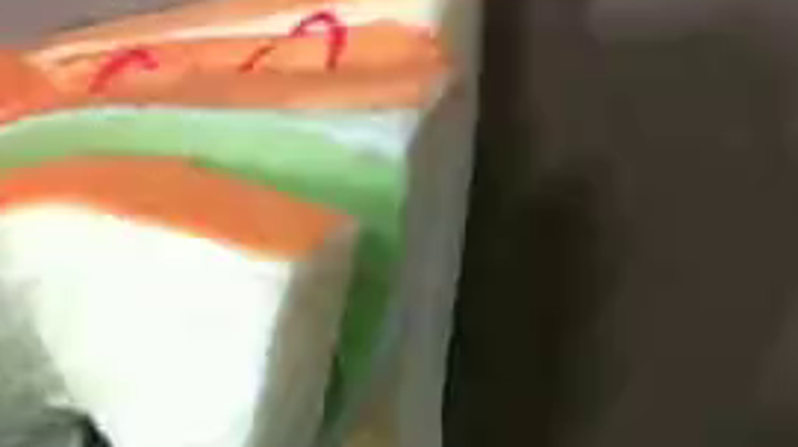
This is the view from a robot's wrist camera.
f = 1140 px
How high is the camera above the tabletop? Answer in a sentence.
The camera is at 4.4 inches.

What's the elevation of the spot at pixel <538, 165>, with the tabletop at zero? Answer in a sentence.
Its height is 0.0 inches.

